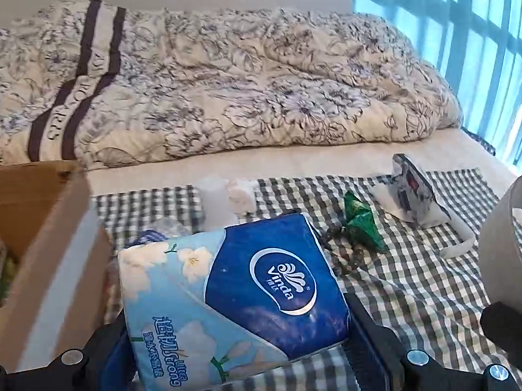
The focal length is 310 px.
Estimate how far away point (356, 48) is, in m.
0.70
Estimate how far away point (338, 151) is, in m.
0.58
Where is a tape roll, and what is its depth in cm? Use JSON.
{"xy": [501, 276], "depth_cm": 9.1}
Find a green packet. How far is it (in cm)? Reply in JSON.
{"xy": [359, 227], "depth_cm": 35.9}
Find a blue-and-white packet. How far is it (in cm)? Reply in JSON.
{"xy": [232, 303], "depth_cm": 9.1}
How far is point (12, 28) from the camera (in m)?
0.62
